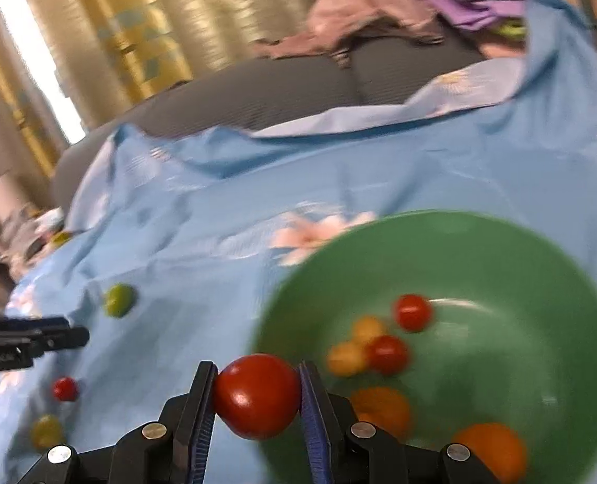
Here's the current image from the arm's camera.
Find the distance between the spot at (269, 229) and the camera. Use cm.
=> 33.9 centimetres
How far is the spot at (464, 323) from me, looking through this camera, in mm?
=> 208 millimetres
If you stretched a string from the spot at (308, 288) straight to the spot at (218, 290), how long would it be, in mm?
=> 151 millimetres
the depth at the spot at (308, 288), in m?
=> 0.207 metres
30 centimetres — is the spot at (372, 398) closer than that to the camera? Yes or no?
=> yes
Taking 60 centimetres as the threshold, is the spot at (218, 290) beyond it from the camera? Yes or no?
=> no
